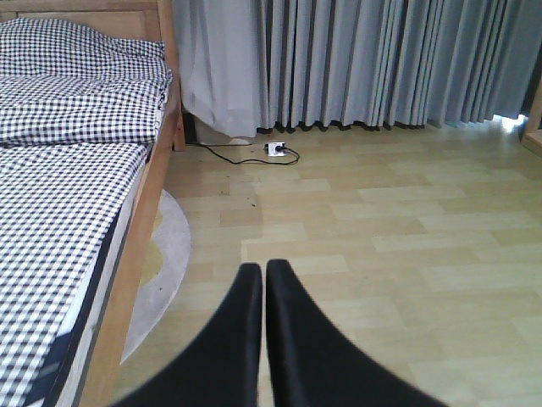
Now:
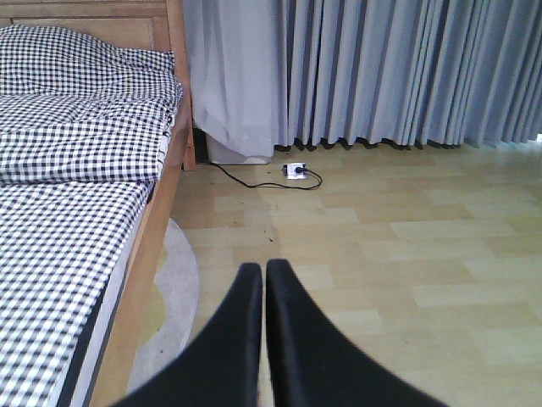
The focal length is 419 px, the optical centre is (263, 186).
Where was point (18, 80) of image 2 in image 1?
[26, 65]
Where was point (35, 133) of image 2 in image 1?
[51, 104]
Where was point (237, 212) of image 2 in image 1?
[223, 184]
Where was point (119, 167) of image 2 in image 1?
[123, 130]
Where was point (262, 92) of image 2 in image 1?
[244, 78]
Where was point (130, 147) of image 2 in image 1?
[131, 115]
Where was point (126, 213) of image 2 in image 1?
[130, 165]
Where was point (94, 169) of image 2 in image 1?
[102, 131]
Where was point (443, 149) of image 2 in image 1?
[409, 129]
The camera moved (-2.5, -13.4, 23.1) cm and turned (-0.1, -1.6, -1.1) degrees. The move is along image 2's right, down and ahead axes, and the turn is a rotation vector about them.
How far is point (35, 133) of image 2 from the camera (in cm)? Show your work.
Same point in image 1: (51, 104)
Lens distortion: small
Without the rotation = (51, 104) rotated by (0.1, 1.6, 1.1) degrees = (67, 100)
Disparity in y = 100 − 133 = -33 px
Pixels from centre = 100 − 186 = -86 px
Depth = (focal length × move down − pixels from centre × move ahead) ÷ disparity = (419 × (-13.4) − (-86) × 23.1) ÷ (-33) = (-5614.6 − (-1986.6)) ÷ (-33) = -3628 ÷ (-33) = 109.9 cm
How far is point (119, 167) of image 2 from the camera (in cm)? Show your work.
Same point in image 1: (123, 130)
Lens distortion: small
Without the rotation = (123, 130) rotated by (0.1, 1.6, 1.1) degrees = (137, 127)
Disparity in y = 127 − 167 = -40 px
Pixels from centre = 127 − 186 = -59 px
Depth = (focal length × move down − pixels from centre × move ahead) ÷ disparity = (419 × (-13.4) − (-59) × 23.1) ÷ (-40) = (-5614.6 − (-1362.9)) ÷ (-40) = -4251.7 ÷ (-40) = 106.3 cm
